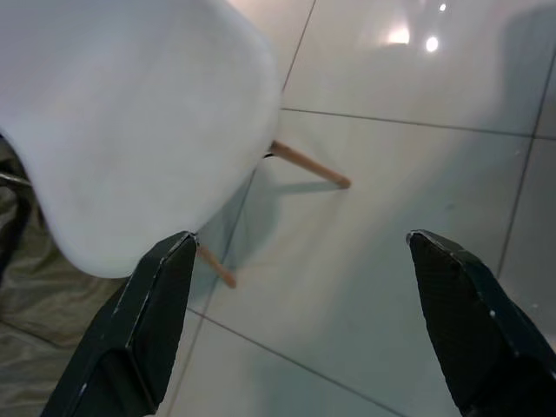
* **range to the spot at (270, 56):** 0.47 meters
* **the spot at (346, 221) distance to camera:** 0.78 meters
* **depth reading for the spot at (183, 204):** 0.47 meters
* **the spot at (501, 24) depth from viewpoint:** 0.81 meters
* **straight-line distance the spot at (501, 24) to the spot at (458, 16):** 0.10 meters
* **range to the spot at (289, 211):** 0.85 meters
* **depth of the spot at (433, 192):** 0.75 meters
